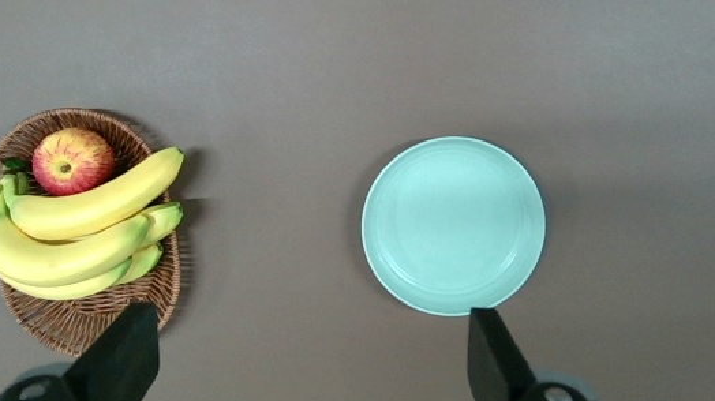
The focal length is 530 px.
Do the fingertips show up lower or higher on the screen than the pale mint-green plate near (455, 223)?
The fingertips are lower in the photo.
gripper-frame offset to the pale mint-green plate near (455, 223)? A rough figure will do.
In the end effector's own frame, reaching the pale mint-green plate near (455, 223) takes a move of 13 cm to the right, 7 cm down and 42 cm forward.
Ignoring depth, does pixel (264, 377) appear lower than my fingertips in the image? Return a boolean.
True.
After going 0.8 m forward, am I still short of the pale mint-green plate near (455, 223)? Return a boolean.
False
